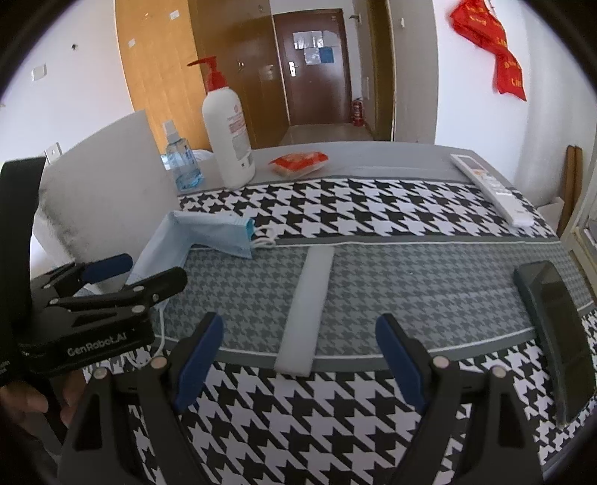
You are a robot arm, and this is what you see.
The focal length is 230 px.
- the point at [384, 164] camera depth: 0.317 meters.
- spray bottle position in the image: [181, 157]
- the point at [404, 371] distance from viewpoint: 0.073 meters.
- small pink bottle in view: No.
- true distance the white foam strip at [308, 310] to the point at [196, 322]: 0.091 meters.
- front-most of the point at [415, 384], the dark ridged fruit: Dark ridged fruit not found.
